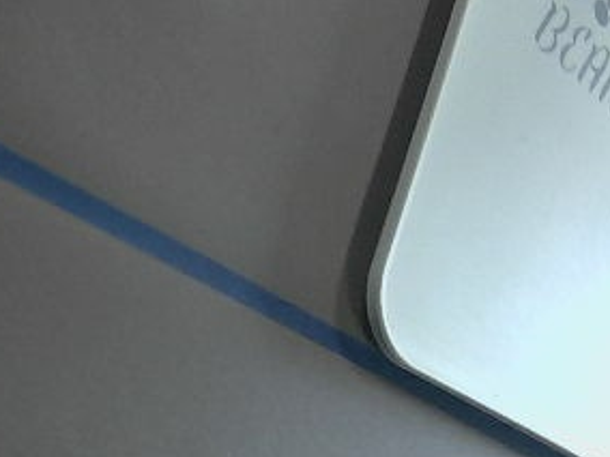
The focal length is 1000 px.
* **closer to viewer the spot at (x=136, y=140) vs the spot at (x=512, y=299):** The spot at (x=136, y=140).
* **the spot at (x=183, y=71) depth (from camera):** 36.8 centimeters.
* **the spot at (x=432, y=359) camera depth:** 45.3 centimeters.
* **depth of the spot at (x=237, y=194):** 38.2 centimeters.
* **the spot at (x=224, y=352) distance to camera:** 37.5 centimeters.
